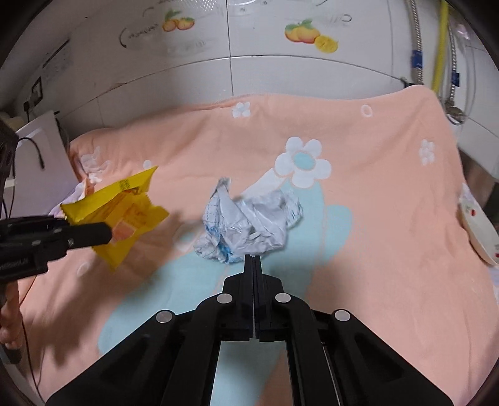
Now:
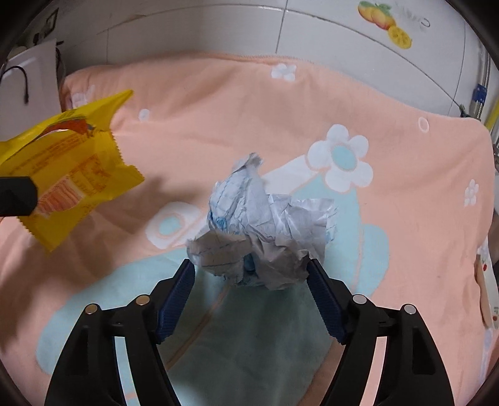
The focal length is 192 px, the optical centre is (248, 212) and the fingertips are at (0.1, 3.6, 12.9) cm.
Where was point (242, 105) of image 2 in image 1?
[217, 143]
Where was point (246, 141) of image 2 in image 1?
[227, 169]
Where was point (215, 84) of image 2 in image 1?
[194, 132]
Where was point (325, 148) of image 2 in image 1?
[287, 158]
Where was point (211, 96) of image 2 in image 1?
[194, 142]
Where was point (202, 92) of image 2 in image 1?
[187, 140]
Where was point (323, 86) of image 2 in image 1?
[273, 112]
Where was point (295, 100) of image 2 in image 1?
[255, 128]
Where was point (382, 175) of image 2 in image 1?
[339, 164]
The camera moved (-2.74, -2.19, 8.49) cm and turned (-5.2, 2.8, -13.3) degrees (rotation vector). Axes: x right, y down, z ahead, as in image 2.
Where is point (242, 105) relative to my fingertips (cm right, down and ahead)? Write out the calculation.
In image 1: (217, 143)
Lens distortion: large, but it mostly cancels out here
Corrected for the turn = (217, 143) rotated by (5.2, -2.8, 13.3) degrees = (226, 115)
Parallax in x = 226 − 242 = -16 px
Pixels from centre = 226 − 248 = -22 px
Depth = (focal length × move right − pixels from centre × move ahead) / parallax = (192 × (-2.74) − (-22) × 8.49) / (-16) = (-526.08 − (-186.78)) / (-16) = -339.3 / (-16) = 21.2 cm
Right of the camera ≈ -0.8 cm
Down from the camera ≈ -13.3 cm
From the fingertips = (right, down, depth) − fingertips = (-0.8, -13.3, 21.2) − (0.1, 3.6, 12.9) = (-0.9, -16.9, 8.3) cm
Would the fingertips close on that exact spot? no
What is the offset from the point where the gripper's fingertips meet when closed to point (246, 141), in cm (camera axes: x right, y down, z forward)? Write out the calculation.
In image 1: (227, 169)
Lens distortion: small
Corrected for the turn = (227, 169) rotated by (5.2, -2.8, 13.3) degrees = (230, 145)
Parallax in x = 230 − 246 = -16 px
Pixels from centre = 230 − 248 = -18 px
Depth = (focal length × move right − pixels from centre × move ahead) / parallax = (192 × (-2.74) − (-18) × 8.49) / (-16) = (-526.08 − (-152.82)) / (-16) = -373.26 / (-16) = 23.3 cm
Right of the camera ≈ -0.2 cm
Down from the camera ≈ -9.1 cm
From the fingertips = (right, down, depth) − fingertips = (-0.2, -9.1, 23.3) − (0.1, 3.6, 12.9) = (-0.3, -12.7, 10.4) cm
Would the fingertips close on that exact spot? no
